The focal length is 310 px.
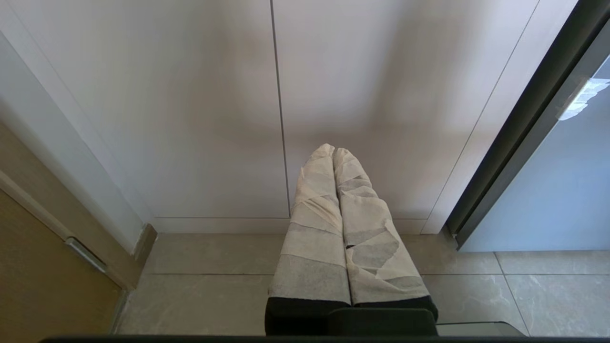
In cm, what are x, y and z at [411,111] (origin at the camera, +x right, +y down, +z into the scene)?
(24.1, -14.1, 71.8)

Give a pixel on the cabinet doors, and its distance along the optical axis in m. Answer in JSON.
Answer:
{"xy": [281, 119], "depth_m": 0.734}

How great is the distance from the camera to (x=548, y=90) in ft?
2.139

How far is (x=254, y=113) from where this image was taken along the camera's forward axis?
718 millimetres

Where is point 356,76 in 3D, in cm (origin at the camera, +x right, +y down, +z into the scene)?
(10.4, -19.9, 64.8)

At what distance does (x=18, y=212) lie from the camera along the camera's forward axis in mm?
613

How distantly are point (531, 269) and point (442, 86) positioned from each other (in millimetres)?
776

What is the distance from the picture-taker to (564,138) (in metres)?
0.668

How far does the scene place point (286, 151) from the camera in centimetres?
81.4

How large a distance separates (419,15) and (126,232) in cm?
95.7

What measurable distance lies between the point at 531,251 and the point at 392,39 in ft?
3.091

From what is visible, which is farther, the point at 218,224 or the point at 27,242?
the point at 218,224

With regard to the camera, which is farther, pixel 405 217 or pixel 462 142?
pixel 405 217

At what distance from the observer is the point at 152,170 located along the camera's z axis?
860 mm

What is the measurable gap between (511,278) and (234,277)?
907 millimetres

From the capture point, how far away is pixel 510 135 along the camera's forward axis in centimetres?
77.1

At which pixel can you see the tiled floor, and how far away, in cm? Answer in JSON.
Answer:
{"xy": [199, 286], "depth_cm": 100.9}

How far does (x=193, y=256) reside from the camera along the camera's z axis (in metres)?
1.075
